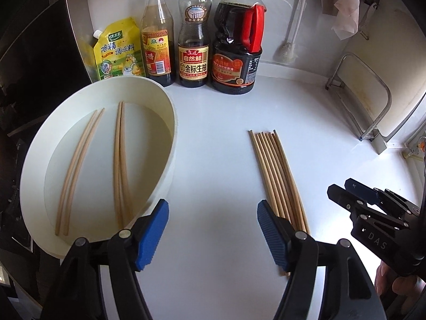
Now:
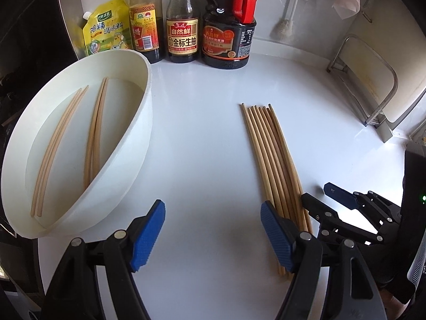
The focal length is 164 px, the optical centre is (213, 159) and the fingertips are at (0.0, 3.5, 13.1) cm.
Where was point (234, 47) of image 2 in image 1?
[242, 75]
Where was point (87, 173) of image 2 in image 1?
[118, 200]
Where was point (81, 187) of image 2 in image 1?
[112, 211]
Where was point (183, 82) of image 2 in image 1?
[194, 106]
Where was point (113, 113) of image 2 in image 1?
[135, 138]
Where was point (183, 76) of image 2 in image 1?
[194, 100]
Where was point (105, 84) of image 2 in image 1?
[122, 108]
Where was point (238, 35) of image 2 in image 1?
[246, 64]
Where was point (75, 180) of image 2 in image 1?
[105, 204]
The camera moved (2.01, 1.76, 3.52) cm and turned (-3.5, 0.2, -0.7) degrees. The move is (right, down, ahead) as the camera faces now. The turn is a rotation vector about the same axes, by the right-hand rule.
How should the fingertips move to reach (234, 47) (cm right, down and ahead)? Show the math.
Match in image 1: (242, 75)
Lens distortion: too large to triangulate
Depth ~ 24.3 cm
Right of the camera ~ 3.8 cm
Down from the camera ~ -20.1 cm
From the fingertips = (right, down, depth) - fingertips = (3.8, -20.1, 24.3) - (0.0, 3.5, 13.1) = (3.8, -23.6, 11.2) cm
Would closing now pinch that exact spot? no
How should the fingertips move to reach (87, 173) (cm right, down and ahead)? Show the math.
Match in image 1: (118, 200)
Lens distortion: too large to triangulate
Depth ~ 14.6 cm
Right of the camera ~ -14.3 cm
Down from the camera ~ 1.6 cm
From the fingertips = (right, down, depth) - fingertips = (-14.3, 1.6, 14.6) - (0.0, 3.5, 13.1) = (-14.3, -1.9, 1.5) cm
Would closing now pinch that exact spot? no
